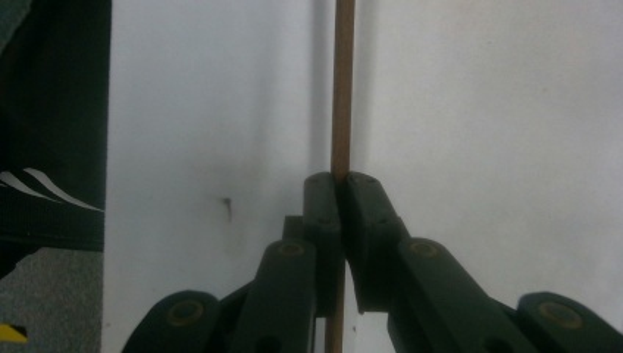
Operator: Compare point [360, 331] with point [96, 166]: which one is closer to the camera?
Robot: Point [360, 331]
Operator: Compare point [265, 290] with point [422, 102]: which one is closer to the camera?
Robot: Point [265, 290]
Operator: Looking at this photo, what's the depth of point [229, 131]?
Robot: ~11.6 centimetres
